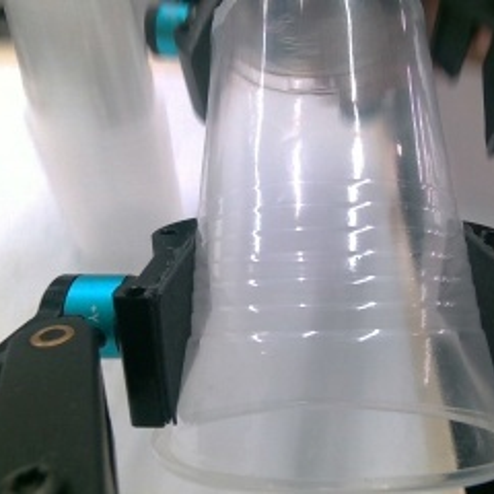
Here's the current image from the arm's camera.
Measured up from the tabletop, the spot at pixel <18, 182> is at 0.000m.
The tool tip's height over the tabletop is 0.115m.
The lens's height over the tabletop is 0.195m.
